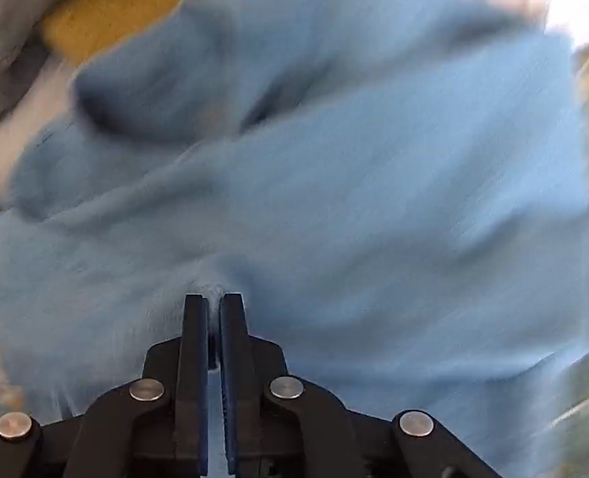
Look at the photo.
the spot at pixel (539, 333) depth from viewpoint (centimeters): 14.3
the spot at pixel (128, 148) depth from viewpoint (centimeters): 20.0
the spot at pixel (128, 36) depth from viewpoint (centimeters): 16.9
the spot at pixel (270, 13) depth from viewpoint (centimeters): 14.2
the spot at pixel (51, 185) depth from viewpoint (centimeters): 22.9
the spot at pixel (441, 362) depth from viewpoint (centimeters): 15.4
